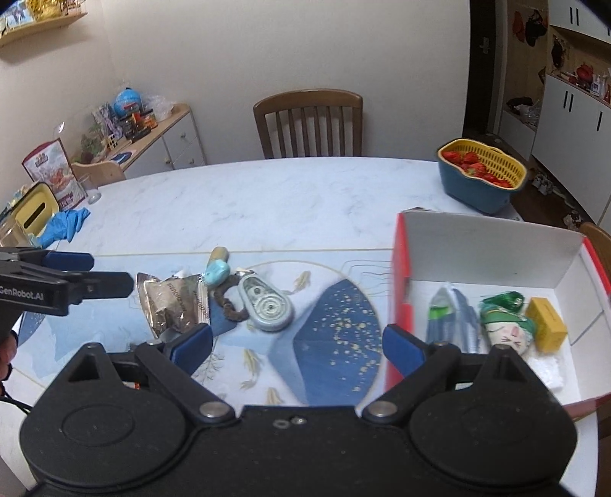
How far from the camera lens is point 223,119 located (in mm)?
1185

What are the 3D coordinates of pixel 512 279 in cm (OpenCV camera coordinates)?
(29.5, 2.5, 31.5)

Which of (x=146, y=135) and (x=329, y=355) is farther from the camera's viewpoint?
(x=146, y=135)

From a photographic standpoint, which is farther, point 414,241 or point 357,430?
point 414,241

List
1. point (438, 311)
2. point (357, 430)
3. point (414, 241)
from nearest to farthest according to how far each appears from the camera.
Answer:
point (357, 430) → point (438, 311) → point (414, 241)

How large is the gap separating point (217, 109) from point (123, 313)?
1.107 meters

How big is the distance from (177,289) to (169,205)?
0.304 m

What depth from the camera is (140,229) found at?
520 millimetres

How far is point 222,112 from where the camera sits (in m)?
1.160

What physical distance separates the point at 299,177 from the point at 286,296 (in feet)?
1.029

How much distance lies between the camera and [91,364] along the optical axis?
0.227ft

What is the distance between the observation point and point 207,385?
28.9 cm

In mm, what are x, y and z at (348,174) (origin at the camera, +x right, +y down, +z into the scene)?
(98, -176, 560)

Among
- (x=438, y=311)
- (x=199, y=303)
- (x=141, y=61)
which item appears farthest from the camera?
(x=141, y=61)

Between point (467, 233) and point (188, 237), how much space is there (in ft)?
1.432

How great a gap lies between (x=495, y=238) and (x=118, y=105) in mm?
1428

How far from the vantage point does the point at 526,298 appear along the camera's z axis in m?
0.305

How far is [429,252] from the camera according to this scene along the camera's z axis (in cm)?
32.0

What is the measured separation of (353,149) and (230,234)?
2.945 feet

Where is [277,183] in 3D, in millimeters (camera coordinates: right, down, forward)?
(-46, -158, 563)

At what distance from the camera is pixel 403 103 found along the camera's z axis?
107.1cm

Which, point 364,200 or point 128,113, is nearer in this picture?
point 364,200

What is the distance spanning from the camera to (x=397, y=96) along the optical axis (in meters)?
1.053
